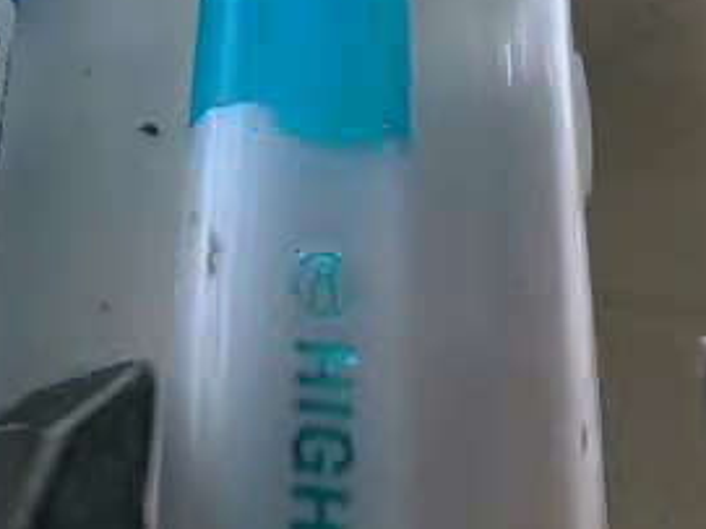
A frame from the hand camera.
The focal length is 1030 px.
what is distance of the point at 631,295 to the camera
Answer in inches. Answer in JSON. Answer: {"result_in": 5.4}
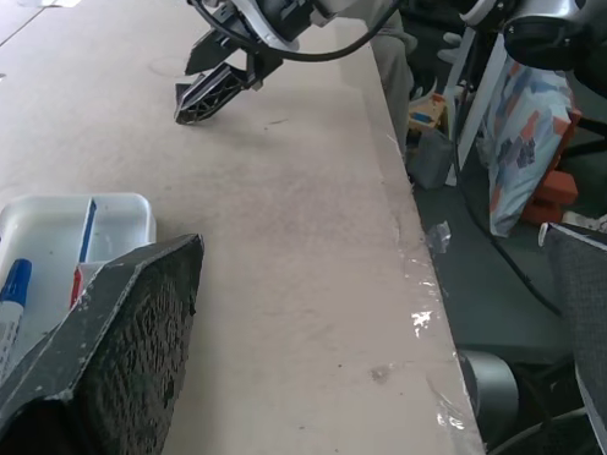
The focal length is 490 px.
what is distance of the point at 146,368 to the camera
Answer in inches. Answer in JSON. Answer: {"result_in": 2.9}
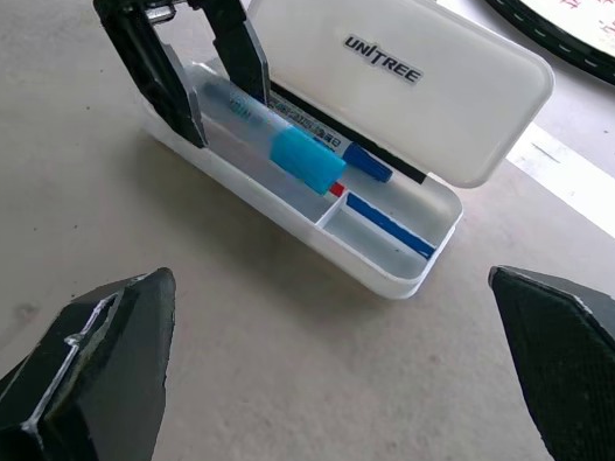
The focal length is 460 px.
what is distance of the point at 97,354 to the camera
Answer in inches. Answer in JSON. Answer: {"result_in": 2.4}
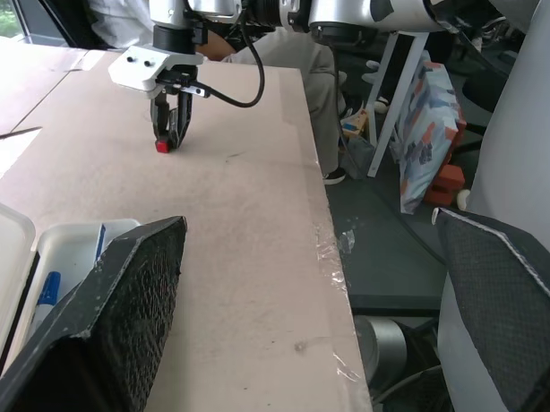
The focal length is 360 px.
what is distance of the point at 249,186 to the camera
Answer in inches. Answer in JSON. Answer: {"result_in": 15.5}
